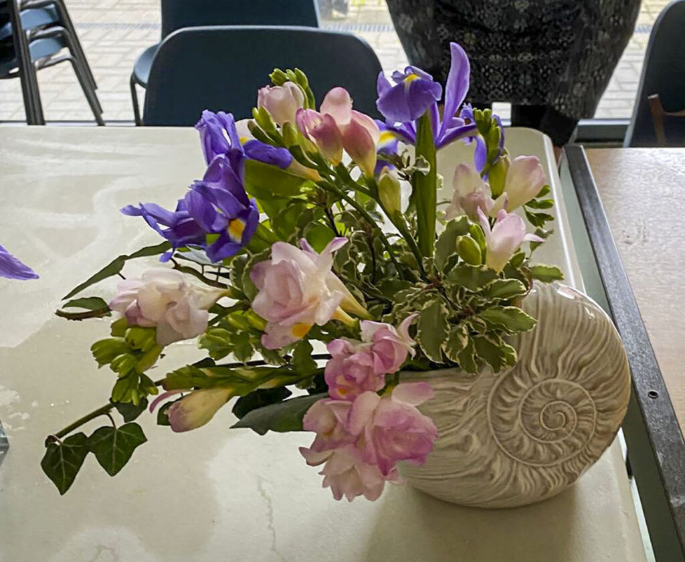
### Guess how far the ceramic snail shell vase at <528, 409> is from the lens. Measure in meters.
Along the camera's viewing axis, the ceramic snail shell vase at <528, 409> is 0.848 meters out.

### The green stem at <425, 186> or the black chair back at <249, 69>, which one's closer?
For the black chair back at <249, 69> versus the green stem at <425, 186>, closer to the camera is the green stem.

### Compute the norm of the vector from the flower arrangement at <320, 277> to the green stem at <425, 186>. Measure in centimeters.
The Euclidean distance from the flower arrangement at <320, 277> to the green stem at <425, 186> measures 14.1 centimeters.

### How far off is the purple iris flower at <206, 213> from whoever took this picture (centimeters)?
In this image, the depth of the purple iris flower at <206, 213> is roughly 73.5 centimeters.

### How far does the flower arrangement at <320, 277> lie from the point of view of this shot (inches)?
From where the picture was taken, the flower arrangement at <320, 277> is about 28.3 inches away.

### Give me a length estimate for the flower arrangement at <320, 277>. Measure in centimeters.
Along its longest axis, the flower arrangement at <320, 277> measures 37.1 centimeters.

